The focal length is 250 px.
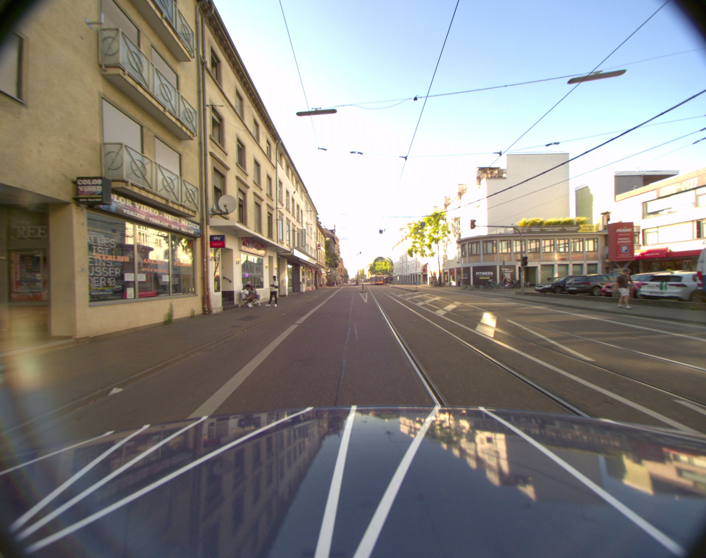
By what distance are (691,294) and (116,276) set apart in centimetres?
2066

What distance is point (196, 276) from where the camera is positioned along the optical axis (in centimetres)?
996

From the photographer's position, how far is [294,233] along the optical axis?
27.1 meters

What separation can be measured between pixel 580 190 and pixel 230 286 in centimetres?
4584

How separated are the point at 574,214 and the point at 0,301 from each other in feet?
143

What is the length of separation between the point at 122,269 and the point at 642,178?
4508 centimetres

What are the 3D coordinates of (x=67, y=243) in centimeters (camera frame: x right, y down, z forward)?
(-634, -84, 548)

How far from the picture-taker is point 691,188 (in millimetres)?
23663

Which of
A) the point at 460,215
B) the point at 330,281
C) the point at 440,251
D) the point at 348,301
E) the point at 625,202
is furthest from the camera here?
the point at 330,281

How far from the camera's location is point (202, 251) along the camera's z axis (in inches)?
401

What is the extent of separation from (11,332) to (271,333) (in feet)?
18.8

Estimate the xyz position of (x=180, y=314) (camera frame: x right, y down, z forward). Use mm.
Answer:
(-6281, 1192, 8946)

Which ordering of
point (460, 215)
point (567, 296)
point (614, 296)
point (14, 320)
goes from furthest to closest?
1. point (460, 215)
2. point (567, 296)
3. point (614, 296)
4. point (14, 320)

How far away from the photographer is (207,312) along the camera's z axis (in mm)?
10362

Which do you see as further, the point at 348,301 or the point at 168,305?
the point at 348,301

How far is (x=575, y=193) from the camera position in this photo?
35.5 m

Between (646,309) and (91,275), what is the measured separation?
1663 centimetres

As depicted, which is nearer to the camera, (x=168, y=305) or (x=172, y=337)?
(x=172, y=337)

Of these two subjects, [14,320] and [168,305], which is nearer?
[14,320]

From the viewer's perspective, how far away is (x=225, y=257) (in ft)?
42.5

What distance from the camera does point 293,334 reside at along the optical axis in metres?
7.88

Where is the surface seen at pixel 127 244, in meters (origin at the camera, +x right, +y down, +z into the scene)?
(-6.78, -1.10, 7.41)

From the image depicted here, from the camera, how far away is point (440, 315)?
8.44 m
